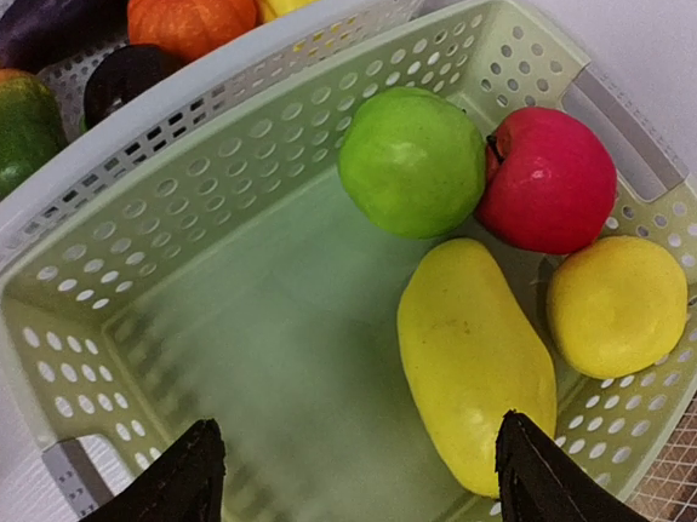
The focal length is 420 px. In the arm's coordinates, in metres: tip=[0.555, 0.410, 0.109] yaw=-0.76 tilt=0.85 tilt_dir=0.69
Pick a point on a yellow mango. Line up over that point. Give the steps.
Yellow mango: pixel (474, 359)
Where the gripper would land: (331, 419)
Gap right in the image ≈ 0.053 m
Gap up in the image ≈ 0.024 m
Image right, in the arm's axes = (cos(yaw), sin(yaw)) = (cos(-0.76), sin(-0.76)) = (0.725, -0.689)
Image up, in the arm's axes = (-sin(yaw), cos(yaw)) = (0.689, 0.725)
Move = gap right × image right + gap up × image up = 0.053 × (0.725, -0.689) + 0.024 × (0.689, 0.725) = (0.055, -0.019) m
Target = tip + move = (0.555, 0.410) + (0.055, -0.019) = (0.610, 0.391) m
Distance to move = √(0.055² + (-0.019)²) = 0.058 m
Lined up before moving (within 0.02 m)? 0.058 ≥ 0.02, so no
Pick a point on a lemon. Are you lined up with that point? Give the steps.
Lemon: pixel (616, 305)
Where the gripper would land: (331, 419)
Gap right in the image ≈ 0.125 m
Gap up in the image ≈ 0.041 m
Image right, in the arm's axes = (cos(yaw), sin(yaw)) = (cos(-0.76), sin(-0.76)) = (0.725, -0.689)
Image up, in the arm's axes = (-sin(yaw), cos(yaw)) = (0.689, 0.725)
Move = gap right × image right + gap up × image up = 0.125 × (0.725, -0.689) + 0.041 × (0.689, 0.725) = (0.119, -0.056) m
Target = tip + move = (0.555, 0.410) + (0.119, -0.056) = (0.674, 0.354) m
Distance to move = √(0.119² + (-0.056)²) = 0.132 m
Lined up (within 0.02 m)? 0.132 ≥ 0.02, so no
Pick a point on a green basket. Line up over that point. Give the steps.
Green basket: pixel (127, 339)
Where the gripper would land: (331, 419)
Gap right in the image ≈ -0.105 m
Gap up in the image ≈ 0.034 m
Image right, in the arm's axes = (cos(yaw), sin(yaw)) = (cos(-0.76), sin(-0.76)) = (0.725, -0.689)
Image up, in the arm's axes = (-sin(yaw), cos(yaw)) = (0.689, 0.725)
Move = gap right × image right + gap up × image up = -0.105 × (0.725, -0.689) + 0.034 × (0.689, 0.725) = (-0.053, 0.097) m
Target = tip + move = (0.555, 0.410) + (-0.053, 0.097) = (0.502, 0.507) m
Distance to move = √((-0.053)² + 0.097²) = 0.111 m
Lined up before moving (within 0.02 m)? 0.111 ≥ 0.02, so no
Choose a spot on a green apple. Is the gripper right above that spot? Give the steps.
Green apple: pixel (411, 161)
Where the gripper would land: (331, 419)
Gap right in the image ≈ 0.029 m
Gap up in the image ≈ 0.106 m
Image right, in the arm's axes = (cos(yaw), sin(yaw)) = (cos(-0.76), sin(-0.76)) = (0.725, -0.689)
Image up, in the arm's axes = (-sin(yaw), cos(yaw)) = (0.689, 0.725)
Move = gap right × image right + gap up × image up = 0.029 × (0.725, -0.689) + 0.106 × (0.689, 0.725) = (0.094, 0.057) m
Target = tip + move = (0.555, 0.410) + (0.094, 0.057) = (0.649, 0.467) m
Distance to move = √(0.094² + 0.057²) = 0.110 m
Lined up (within 0.02 m)? 0.110 ≥ 0.02, so no
